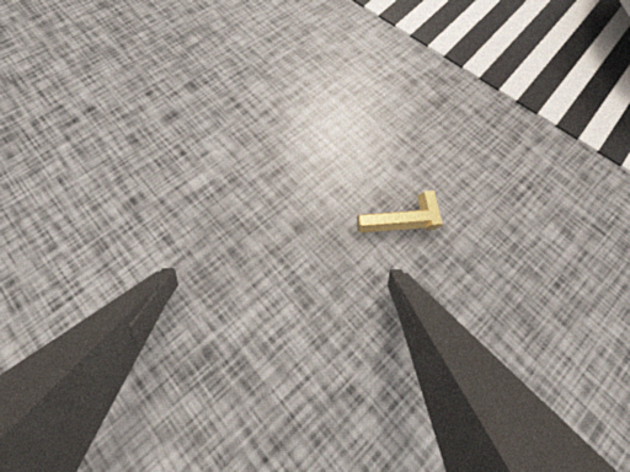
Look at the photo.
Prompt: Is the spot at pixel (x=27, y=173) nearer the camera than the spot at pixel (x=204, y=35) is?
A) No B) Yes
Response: B) Yes

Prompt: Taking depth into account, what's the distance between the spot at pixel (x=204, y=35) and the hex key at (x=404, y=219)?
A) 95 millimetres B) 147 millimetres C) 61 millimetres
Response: B) 147 millimetres

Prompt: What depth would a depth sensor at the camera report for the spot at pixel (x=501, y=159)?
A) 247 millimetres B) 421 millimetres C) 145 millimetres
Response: C) 145 millimetres

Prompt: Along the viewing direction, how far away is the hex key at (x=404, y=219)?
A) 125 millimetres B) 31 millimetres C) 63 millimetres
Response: A) 125 millimetres

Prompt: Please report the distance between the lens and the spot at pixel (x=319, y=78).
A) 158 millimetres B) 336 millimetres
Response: A) 158 millimetres

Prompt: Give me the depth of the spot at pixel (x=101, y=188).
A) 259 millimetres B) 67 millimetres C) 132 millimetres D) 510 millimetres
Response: C) 132 millimetres

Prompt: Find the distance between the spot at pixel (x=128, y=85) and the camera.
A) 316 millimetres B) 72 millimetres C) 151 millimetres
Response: C) 151 millimetres

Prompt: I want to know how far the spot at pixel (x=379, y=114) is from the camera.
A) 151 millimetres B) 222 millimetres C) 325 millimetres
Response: A) 151 millimetres

